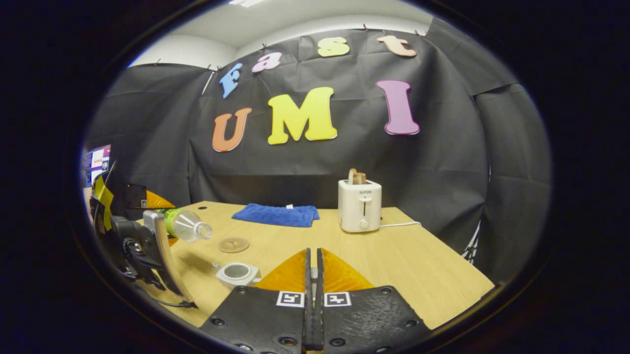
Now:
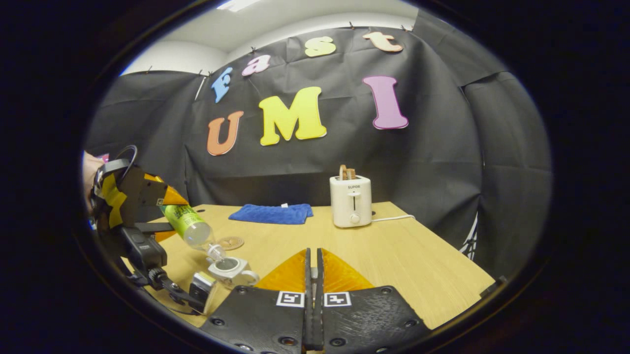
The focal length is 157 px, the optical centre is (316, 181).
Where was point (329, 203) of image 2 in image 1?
[335, 206]
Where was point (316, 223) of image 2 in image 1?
[322, 227]
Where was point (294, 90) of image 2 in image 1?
[305, 89]
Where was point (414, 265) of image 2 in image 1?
[422, 272]
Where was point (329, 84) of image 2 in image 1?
[341, 86]
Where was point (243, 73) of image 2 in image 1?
[253, 69]
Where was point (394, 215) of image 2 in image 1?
[402, 221]
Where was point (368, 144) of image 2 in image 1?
[378, 149]
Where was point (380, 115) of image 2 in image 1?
[392, 120]
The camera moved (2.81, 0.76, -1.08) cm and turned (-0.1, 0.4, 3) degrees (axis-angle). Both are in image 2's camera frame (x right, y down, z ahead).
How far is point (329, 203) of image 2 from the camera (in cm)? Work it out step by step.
Match in image 1: (335, 206)
Lens distortion: small
With the camera's turn undone = (335, 206) rotated by (0.1, -0.4, -3) degrees = (335, 205)
Parallax in x = 335 - 329 = 6 px, too small to triangulate
Estimated depth ≈ 72.3 cm
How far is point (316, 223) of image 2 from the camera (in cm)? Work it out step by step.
Match in image 1: (322, 227)
Lens distortion: too large to triangulate
Estimated depth ≈ 52.5 cm
